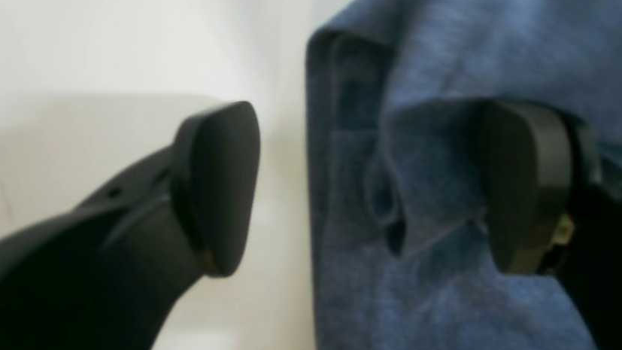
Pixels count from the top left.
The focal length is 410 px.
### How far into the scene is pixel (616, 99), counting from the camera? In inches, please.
3.7 inches

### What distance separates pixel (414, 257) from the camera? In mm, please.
114 millimetres

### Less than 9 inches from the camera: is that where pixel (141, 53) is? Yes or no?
yes

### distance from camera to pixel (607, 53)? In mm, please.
93 millimetres

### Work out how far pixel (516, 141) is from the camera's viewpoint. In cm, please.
7.7 centimetres

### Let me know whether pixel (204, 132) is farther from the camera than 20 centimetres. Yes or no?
no

